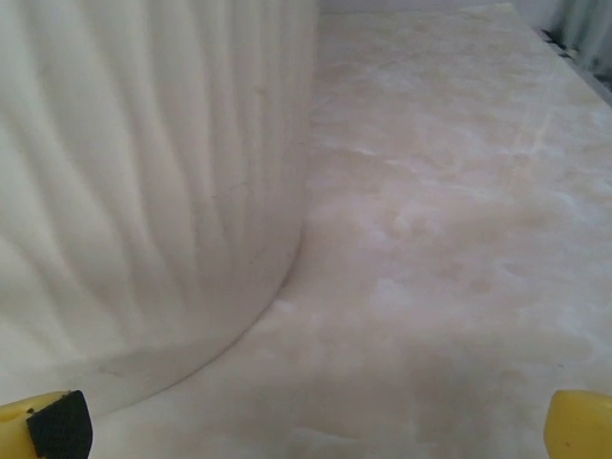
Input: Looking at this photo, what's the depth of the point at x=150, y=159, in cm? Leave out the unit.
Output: 10.3
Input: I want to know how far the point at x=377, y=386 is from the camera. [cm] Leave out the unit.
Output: 17.9
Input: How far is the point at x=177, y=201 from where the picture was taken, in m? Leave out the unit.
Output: 0.116
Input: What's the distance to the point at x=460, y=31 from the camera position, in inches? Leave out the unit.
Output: 16.1
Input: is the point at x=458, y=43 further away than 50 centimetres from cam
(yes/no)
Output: No
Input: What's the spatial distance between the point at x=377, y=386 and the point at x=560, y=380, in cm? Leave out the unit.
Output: 7.2
